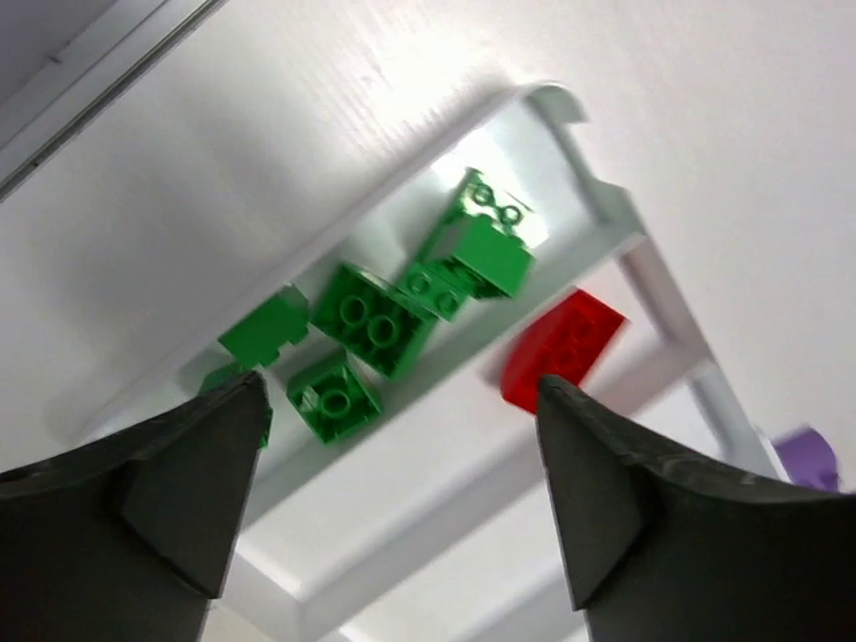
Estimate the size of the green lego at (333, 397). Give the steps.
True size ≈ 3.6 cm
Endpoints: (310, 366), (356, 429)
Apparent size = √((356 − 310)² + (429 − 366)²) = 78 px
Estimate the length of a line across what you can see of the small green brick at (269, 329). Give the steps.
True size ≈ 1.7 cm
Endpoints: (255, 311), (282, 344)
Apparent size = √((282 − 255)² + (344 − 311)²) = 43 px
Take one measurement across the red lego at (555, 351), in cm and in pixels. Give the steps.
True size ≈ 6.3 cm
Endpoints: (517, 406), (594, 298)
Apparent size = √((594 − 517)² + (406 − 298)²) = 133 px
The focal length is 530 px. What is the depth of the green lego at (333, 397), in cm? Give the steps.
Depth = focal length × true size ÷ apparent size = 530 × 3.6 ÷ 78 = 24.5 cm
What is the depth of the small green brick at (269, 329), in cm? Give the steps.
Depth = focal length × true size ÷ apparent size = 530 × 1.7 ÷ 43 = 21.0 cm
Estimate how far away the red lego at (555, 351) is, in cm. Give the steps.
Depth = focal length × true size ÷ apparent size = 530 × 6.3 ÷ 133 = 25.1 cm
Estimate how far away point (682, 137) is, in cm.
24.9
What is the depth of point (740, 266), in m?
0.281
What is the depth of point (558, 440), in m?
0.127
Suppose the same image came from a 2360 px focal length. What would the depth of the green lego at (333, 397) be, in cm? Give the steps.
Depth = focal length × true size ÷ apparent size = 2360 × 3.6 ÷ 78 = 108.9 cm
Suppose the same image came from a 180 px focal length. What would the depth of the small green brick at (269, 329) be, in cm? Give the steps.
Depth = focal length × true size ÷ apparent size = 180 × 1.7 ÷ 43 = 7.1 cm
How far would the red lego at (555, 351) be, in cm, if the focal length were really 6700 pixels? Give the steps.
Depth = focal length × true size ÷ apparent size = 6700 × 6.3 ÷ 133 = 317.4 cm
